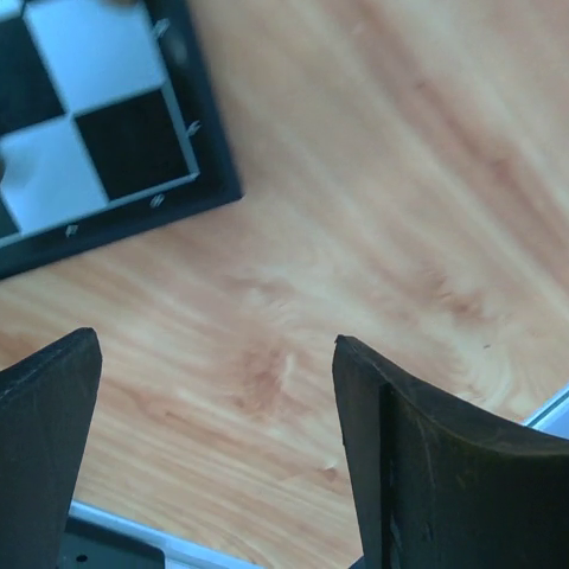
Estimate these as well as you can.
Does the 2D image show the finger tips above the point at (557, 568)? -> Yes.
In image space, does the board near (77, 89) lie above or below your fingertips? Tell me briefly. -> The board near (77, 89) appears above the fingertips in the picture.
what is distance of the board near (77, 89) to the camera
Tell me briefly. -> The board near (77, 89) sits 15.8 centimeters from the camera.
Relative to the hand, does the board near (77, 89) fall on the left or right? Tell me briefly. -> The lateral correction needed for the board near (77, 89) is to the left.
